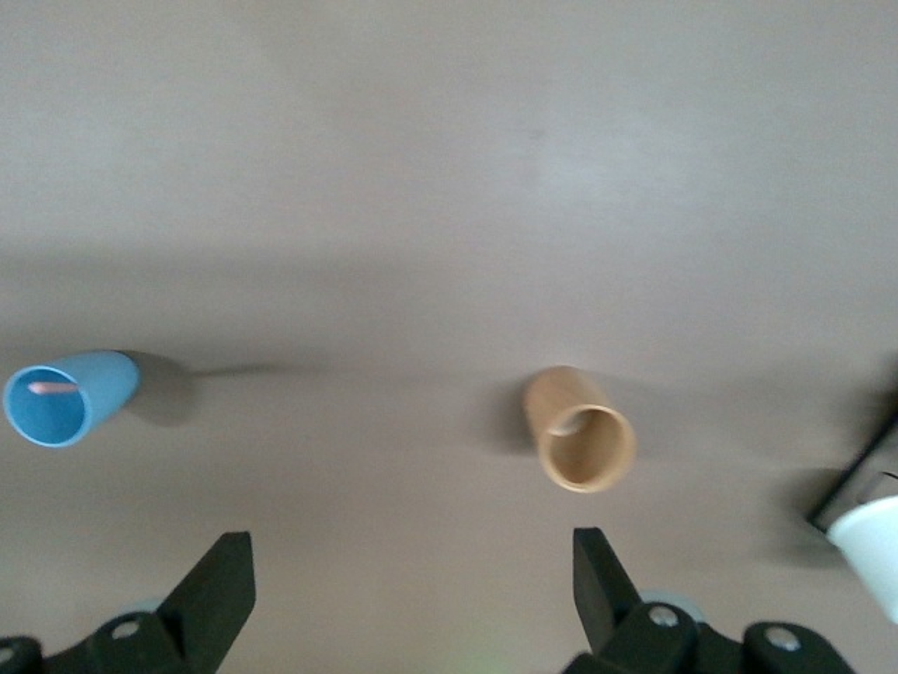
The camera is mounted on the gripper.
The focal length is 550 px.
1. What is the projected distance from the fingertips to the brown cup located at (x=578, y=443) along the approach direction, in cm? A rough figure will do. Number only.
39
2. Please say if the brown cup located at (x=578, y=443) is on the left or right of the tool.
right
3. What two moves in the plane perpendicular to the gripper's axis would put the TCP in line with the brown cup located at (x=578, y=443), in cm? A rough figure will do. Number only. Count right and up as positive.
15, -9
